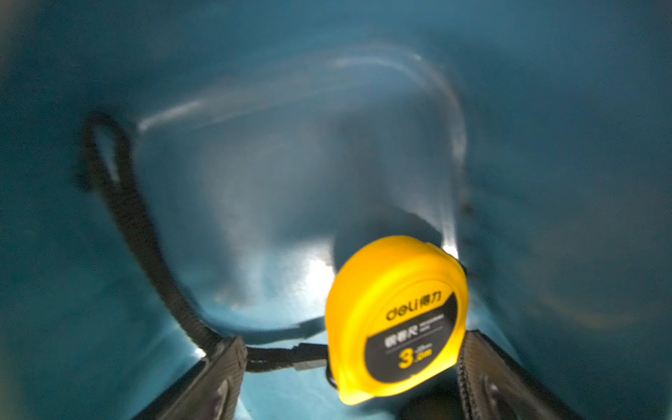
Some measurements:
Prompt: 30 millimetres wide hole, the Deli tape measure at pixel (395,317) pass or not
Response: no

Prompt: how far away is the Deli tape measure at pixel (395,317) from the camera in this shot
A rough figure will do. Don't use digits.
Response: eighty-three millimetres

